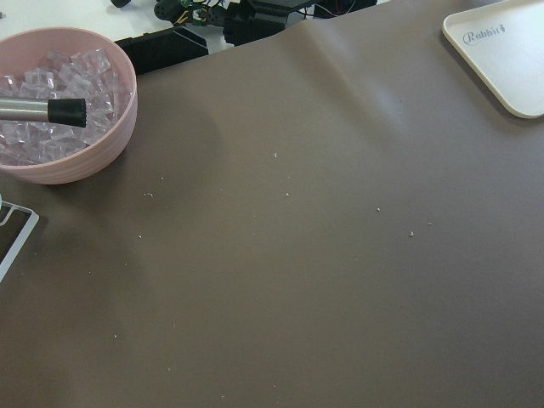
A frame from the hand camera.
Operator: Which is farther out, point (242, 60) or point (7, 105)?
Robot: Point (242, 60)
Operator: Depth to point (317, 54), please. Measure in centimetres. No need to be exact.
Robot: Approx. 60 cm
Operator: Does point (440, 167) sit beyond the 90 cm mark from the camera? Return a boolean.
Robot: False
Operator: How far is point (51, 289) located from point (317, 54) (centimetres)? No need to be exact.
Robot: Approx. 48 cm
Operator: Quick one: depth of point (416, 246) (centimetres)? No need to be exact.
Robot: Approx. 47 cm
Operator: Say the depth of point (51, 289). Measure in centimetres. No need to be exact.
Robot: Approx. 42 cm
Operator: I need to know if point (461, 64) is closer than 100 cm to the camera. Return a boolean.
Robot: True
Operator: Could you work out the distance between point (242, 60) and point (416, 246) (centimetres)? No need to be exact.
Robot: Approx. 36 cm
